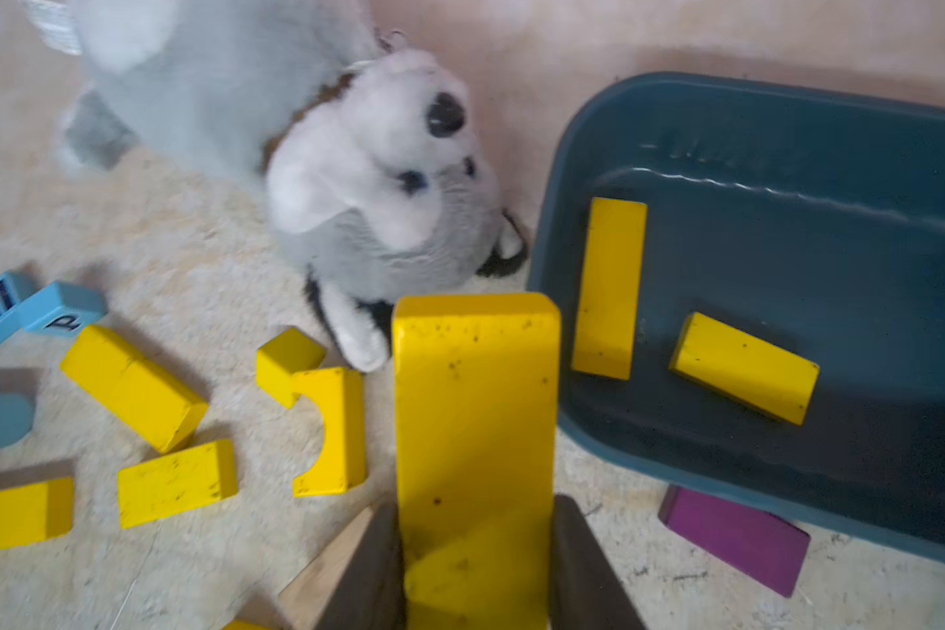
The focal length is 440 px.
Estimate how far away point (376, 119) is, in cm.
18.2
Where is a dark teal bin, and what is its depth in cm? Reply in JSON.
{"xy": [829, 259], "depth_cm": 23.7}
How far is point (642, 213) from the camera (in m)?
0.243
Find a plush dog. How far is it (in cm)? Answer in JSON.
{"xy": [314, 134], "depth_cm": 18.7}
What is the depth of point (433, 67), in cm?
19.2
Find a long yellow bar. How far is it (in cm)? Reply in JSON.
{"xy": [476, 418], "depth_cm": 7.9}
